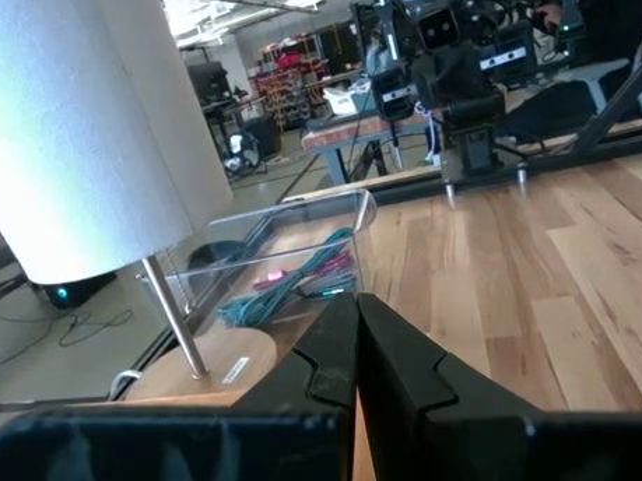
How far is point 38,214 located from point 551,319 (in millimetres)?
384

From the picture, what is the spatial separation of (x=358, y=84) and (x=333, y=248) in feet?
5.884

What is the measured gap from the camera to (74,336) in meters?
3.008

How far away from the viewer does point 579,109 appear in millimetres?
2035

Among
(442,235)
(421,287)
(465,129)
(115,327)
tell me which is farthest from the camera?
(115,327)

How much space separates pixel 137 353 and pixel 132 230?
100.43 inches

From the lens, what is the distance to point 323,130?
6.413 feet

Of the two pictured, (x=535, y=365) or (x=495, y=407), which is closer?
(x=495, y=407)

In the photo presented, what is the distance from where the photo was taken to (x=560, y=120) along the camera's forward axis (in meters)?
2.084

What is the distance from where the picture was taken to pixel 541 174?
2.306ft

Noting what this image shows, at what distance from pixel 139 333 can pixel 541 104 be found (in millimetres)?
2559

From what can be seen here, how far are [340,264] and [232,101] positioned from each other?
4829mm

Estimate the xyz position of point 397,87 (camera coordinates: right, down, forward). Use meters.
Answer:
(0.098, -0.195, 0.579)

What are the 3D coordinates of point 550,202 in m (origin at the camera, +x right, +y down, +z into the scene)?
(0.303, -0.051, 0.598)

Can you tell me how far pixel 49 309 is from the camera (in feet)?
11.795

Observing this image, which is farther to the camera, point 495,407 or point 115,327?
point 115,327

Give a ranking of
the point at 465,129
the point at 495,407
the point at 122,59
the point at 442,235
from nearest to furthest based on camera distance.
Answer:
the point at 495,407 → the point at 122,59 → the point at 442,235 → the point at 465,129

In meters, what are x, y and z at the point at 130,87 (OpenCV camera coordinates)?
(-0.108, -0.087, 0.257)

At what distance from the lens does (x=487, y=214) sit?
61.9cm

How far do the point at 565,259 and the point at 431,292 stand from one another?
0.452 feet

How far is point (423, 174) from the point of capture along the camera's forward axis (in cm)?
82.5

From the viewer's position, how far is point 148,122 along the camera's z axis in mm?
268
